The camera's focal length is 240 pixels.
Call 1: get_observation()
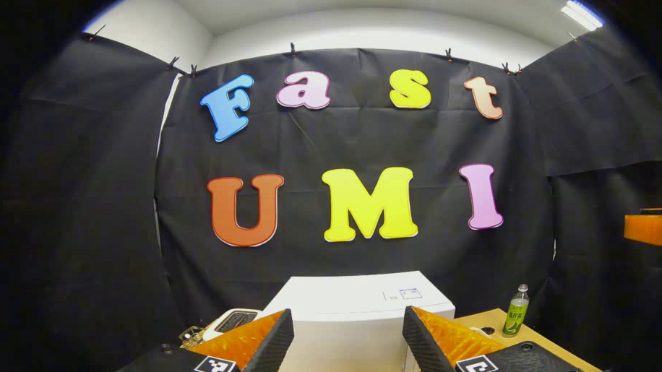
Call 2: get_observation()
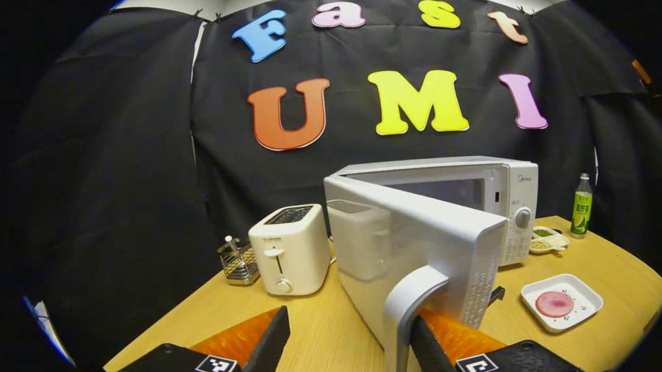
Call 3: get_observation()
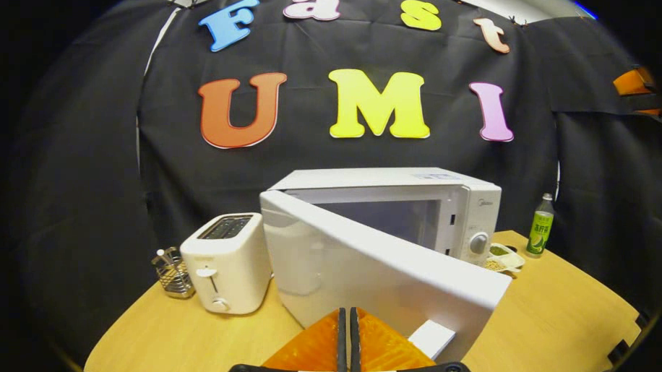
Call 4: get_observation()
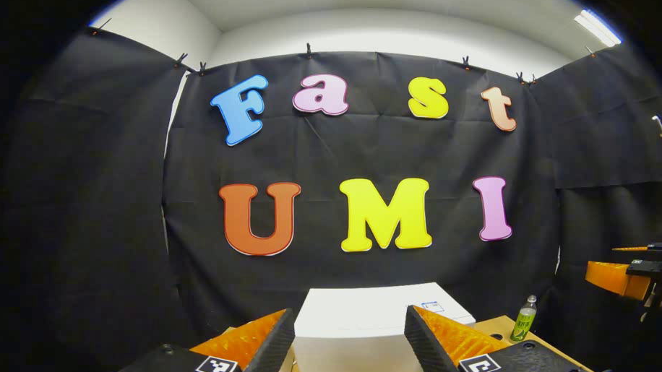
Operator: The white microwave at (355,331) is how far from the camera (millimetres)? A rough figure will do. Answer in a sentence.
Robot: The image puts the white microwave at (355,331) at a depth of 351 mm.
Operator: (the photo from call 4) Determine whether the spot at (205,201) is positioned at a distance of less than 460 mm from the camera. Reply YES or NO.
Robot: NO
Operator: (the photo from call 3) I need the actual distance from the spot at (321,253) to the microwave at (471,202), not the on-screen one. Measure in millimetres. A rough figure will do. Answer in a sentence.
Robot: The vector from the spot at (321,253) to the microwave at (471,202) has a length of 267 mm.
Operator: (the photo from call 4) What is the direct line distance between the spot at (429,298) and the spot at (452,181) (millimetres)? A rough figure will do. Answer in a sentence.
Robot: The segment joining the spot at (429,298) and the spot at (452,181) has a length of 507 mm.
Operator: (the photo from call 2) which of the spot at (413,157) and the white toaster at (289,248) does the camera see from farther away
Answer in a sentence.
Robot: Of the pair the spot at (413,157) and the white toaster at (289,248), the one farther out is the spot at (413,157).
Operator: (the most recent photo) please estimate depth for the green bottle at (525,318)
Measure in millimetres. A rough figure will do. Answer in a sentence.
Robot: Along the camera's viewing axis, the green bottle at (525,318) is 363 mm out.
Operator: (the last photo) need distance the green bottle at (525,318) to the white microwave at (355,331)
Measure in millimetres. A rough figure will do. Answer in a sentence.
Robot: distance from the green bottle at (525,318) to the white microwave at (355,331) is roughly 517 mm
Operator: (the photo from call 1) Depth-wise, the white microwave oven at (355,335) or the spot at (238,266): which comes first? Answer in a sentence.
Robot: Out of the white microwave oven at (355,335) and the spot at (238,266), closest to the camera is the white microwave oven at (355,335).
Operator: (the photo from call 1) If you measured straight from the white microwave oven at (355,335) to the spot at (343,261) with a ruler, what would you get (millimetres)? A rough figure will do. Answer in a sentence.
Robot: The actual distance between the white microwave oven at (355,335) and the spot at (343,261) is close to 412 mm.
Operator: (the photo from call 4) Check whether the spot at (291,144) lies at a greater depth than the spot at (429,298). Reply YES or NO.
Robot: YES
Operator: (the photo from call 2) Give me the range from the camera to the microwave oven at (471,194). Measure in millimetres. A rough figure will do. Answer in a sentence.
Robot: The microwave oven at (471,194) sits 400 mm from the camera.
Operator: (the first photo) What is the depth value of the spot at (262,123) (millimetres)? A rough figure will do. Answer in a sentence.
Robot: The camera is separated from the spot at (262,123) by 840 mm.
